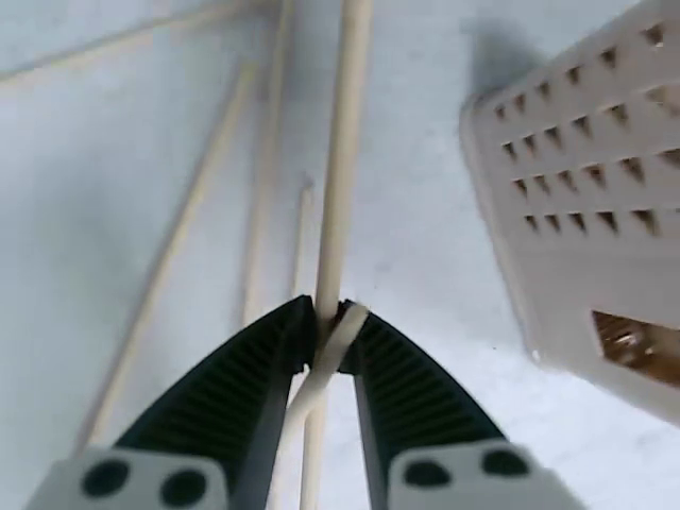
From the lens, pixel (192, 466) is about 74 mm away.
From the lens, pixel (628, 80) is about 137 mm away.
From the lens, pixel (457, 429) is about 87 mm away.
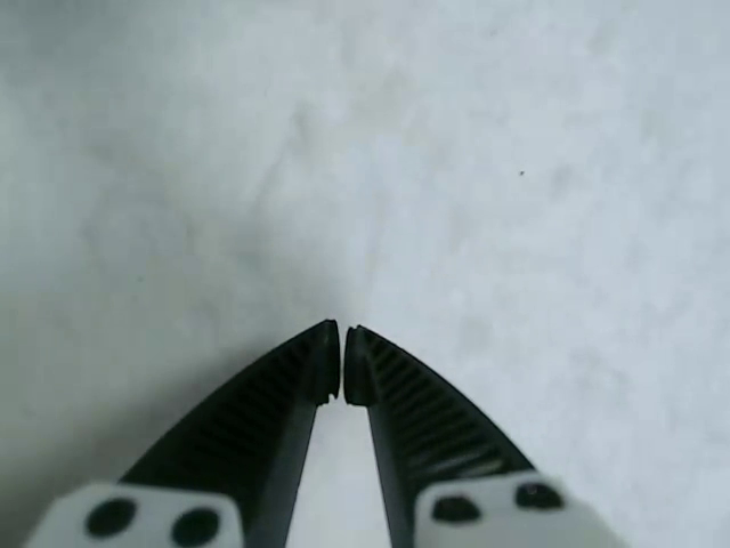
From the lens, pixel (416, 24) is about 152 mm away.
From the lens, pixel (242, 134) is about 143 mm away.
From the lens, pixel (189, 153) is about 140 mm away.
